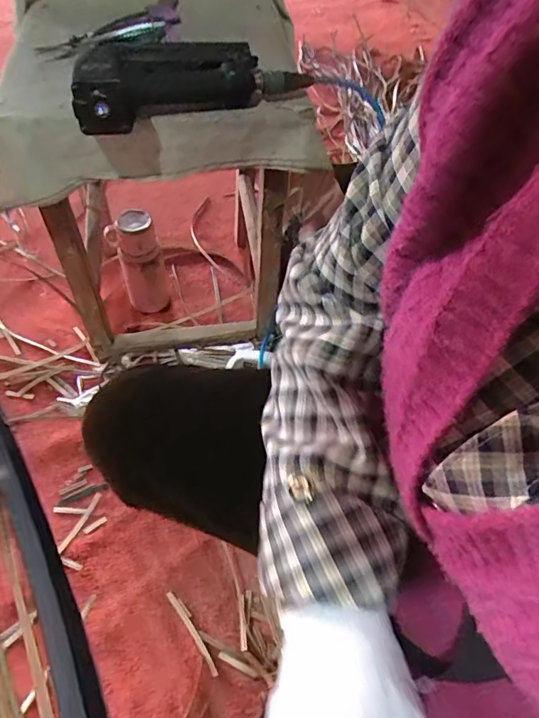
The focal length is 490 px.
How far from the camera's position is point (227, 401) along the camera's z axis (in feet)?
1.654

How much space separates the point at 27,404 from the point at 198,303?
0.392 metres

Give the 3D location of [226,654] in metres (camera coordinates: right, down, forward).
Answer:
(-0.059, 0.408, 0.679)

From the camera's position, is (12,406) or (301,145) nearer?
(301,145)

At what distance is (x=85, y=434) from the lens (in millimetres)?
453

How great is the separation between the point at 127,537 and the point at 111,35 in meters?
0.697

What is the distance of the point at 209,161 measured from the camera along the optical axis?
24.56 inches

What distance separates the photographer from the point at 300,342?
0.283 meters

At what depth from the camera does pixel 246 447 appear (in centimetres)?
49.3

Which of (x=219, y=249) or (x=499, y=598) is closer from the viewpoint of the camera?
(x=499, y=598)

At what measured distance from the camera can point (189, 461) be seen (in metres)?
0.480

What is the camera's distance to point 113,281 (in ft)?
3.719

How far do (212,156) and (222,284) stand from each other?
47.8cm

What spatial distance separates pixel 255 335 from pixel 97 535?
17.37 inches

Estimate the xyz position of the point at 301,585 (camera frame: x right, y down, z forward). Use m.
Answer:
(0.016, 0.113, 0.245)

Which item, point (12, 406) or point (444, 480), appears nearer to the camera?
point (444, 480)

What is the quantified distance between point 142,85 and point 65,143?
0.109 m

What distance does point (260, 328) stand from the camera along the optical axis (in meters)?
0.936

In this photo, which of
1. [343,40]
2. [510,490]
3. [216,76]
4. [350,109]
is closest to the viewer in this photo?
[510,490]

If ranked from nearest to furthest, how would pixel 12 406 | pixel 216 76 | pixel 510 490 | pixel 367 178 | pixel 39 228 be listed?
1. pixel 510 490
2. pixel 367 178
3. pixel 216 76
4. pixel 12 406
5. pixel 39 228

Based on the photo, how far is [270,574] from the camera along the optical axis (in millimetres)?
263

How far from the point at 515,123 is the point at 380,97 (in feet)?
5.082

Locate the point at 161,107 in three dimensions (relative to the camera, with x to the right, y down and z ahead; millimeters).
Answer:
(-122, -285, 558)
